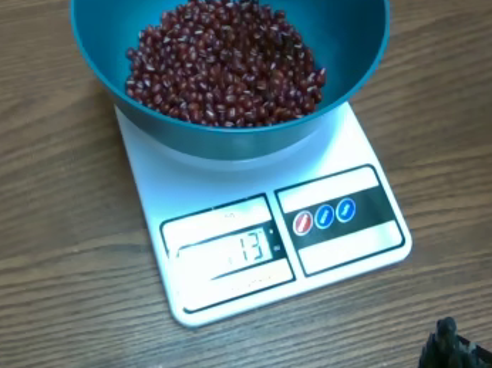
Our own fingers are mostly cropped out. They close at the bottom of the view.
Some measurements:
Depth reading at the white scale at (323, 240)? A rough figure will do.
About 11 in

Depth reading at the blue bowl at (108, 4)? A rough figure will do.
About 11 in

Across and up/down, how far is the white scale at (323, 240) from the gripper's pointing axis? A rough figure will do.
Right by 3 in, then down by 3 in

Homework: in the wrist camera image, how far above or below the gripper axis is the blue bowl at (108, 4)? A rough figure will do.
Up by 2 in

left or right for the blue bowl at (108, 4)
Left

